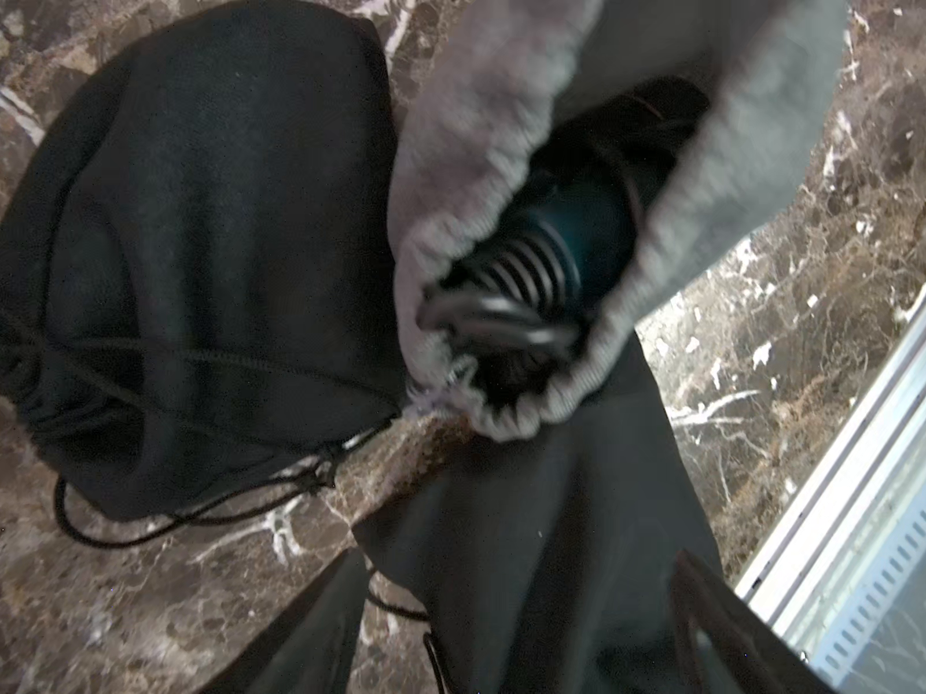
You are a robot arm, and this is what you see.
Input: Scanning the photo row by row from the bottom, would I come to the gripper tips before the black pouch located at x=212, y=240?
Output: yes
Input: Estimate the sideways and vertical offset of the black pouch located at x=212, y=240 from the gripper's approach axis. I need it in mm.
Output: left by 109, up by 56
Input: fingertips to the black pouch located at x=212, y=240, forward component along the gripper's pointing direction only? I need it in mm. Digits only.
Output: 80
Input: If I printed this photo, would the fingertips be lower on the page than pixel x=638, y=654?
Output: no
